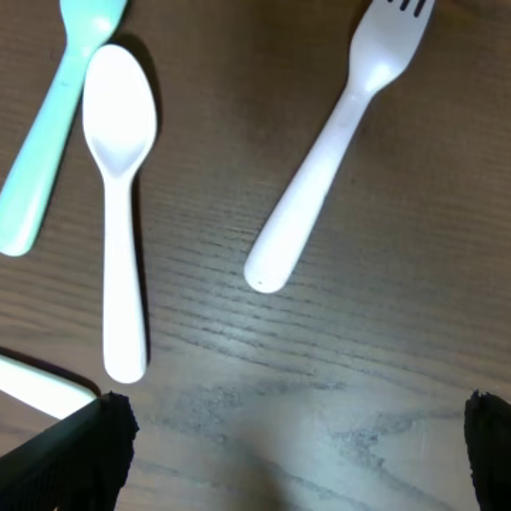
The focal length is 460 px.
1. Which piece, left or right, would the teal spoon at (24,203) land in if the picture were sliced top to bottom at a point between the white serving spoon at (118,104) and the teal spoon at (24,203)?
left
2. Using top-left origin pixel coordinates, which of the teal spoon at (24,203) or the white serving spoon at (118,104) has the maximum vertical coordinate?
the teal spoon
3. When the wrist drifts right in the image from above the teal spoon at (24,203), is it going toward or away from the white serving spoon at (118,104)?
toward
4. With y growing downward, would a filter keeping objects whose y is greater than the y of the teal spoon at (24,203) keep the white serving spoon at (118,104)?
no
